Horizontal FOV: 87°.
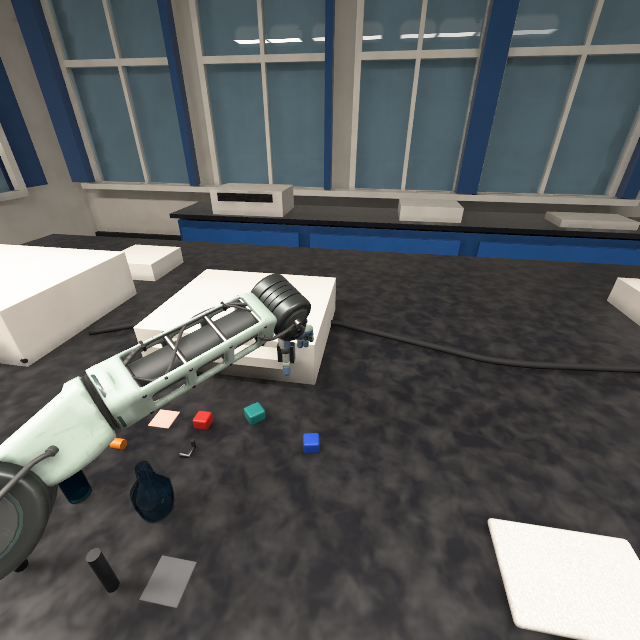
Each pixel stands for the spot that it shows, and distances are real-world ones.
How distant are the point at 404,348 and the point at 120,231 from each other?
188.16 inches

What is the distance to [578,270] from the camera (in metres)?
1.638

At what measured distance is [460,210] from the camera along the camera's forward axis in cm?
272.7

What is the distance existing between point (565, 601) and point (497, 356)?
2.104 feet

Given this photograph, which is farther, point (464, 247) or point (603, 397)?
point (464, 247)

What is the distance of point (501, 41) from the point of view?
9.100 ft

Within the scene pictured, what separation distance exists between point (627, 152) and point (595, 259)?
1337 mm

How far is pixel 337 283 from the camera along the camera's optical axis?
1493 millimetres

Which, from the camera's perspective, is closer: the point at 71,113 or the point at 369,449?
the point at 369,449

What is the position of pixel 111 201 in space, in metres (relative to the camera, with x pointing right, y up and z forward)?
(-2.713, 1.542, 4.369)

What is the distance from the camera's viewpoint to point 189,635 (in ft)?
1.500

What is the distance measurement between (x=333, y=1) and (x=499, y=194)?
228.4cm

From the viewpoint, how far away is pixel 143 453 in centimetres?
71.2

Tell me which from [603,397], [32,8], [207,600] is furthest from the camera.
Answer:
[32,8]

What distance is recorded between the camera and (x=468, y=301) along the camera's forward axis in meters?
1.341

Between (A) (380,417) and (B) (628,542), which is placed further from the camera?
(A) (380,417)

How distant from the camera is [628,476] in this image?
0.668m

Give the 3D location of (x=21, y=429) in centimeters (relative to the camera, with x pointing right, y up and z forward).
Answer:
(-30.6, -11.2, 34.4)

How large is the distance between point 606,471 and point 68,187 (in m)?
5.385

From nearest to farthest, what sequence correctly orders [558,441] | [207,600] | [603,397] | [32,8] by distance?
[207,600], [558,441], [603,397], [32,8]

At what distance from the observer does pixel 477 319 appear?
47.85 inches

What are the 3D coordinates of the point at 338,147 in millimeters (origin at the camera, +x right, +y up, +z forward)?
(200, 1866, 3631)

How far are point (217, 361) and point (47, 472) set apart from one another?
0.510 meters
